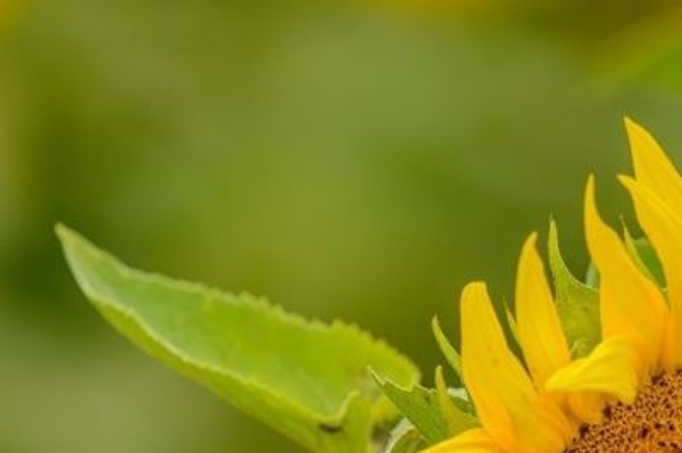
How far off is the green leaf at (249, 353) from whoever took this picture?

About 60.6 centimeters.

